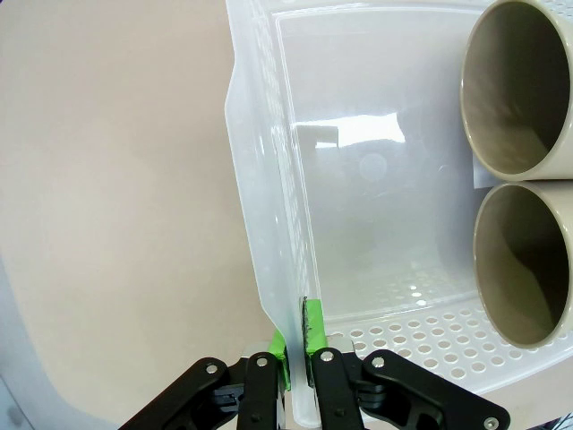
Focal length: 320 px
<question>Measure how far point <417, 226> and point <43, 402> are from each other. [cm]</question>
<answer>about 59.6 centimeters</answer>
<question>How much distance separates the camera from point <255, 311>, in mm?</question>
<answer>about 241 millimeters</answer>
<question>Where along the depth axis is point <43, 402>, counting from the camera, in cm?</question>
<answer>about 36.4 centimeters</answer>
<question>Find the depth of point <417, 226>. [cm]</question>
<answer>about 20.8 centimeters</answer>
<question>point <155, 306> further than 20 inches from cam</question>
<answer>nope</answer>
